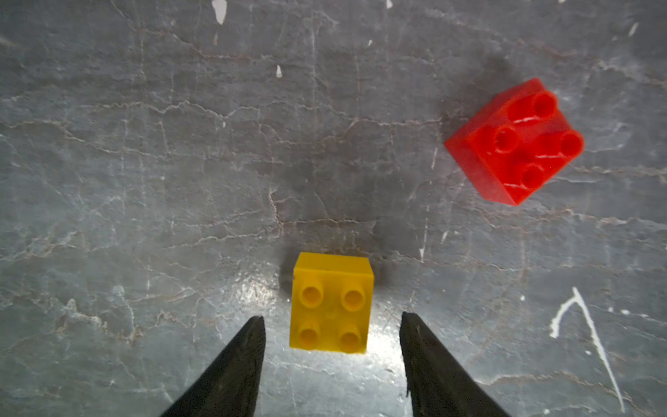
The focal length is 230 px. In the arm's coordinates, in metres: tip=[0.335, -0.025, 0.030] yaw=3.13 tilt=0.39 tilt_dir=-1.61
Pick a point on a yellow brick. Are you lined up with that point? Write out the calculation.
Yellow brick: pixel (332, 291)
Where the gripper would land: (333, 331)
Offset right in the image: about 0.000 m
Offset up in the image: about 0.016 m
Image right, in the arm's axes = (cos(yaw), sin(yaw)) = (cos(3.13), sin(3.13)) = (-1.000, 0.012)
Image up, in the arm's axes = (-sin(yaw), cos(yaw)) = (-0.012, -1.000)
Move = offset right * image right + offset up * image up = 0.000 * (-1.000, 0.012) + 0.016 * (-0.012, -1.000) = (0.000, -0.016) m
New position = tip + move = (0.335, -0.025) + (0.000, -0.016) = (0.335, -0.041) m
Length of the move = sqrt(0.000^2 + (-0.016)^2) = 0.016 m
Lined up (within 0.02 m)? 0.016 < 0.02, so yes
